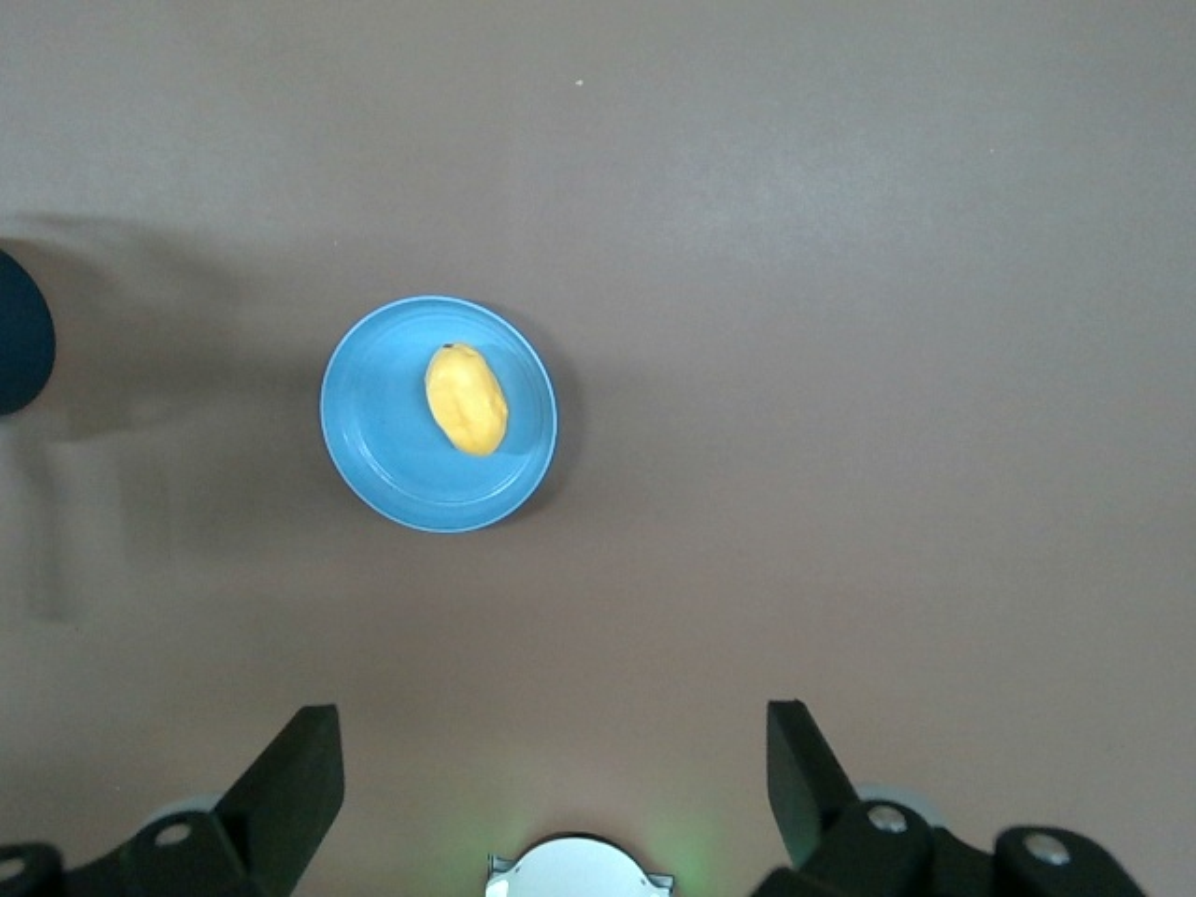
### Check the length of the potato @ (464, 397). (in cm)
8.9 cm

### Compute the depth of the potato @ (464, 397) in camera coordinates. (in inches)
21.3 in

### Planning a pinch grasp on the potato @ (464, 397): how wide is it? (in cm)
5.3 cm

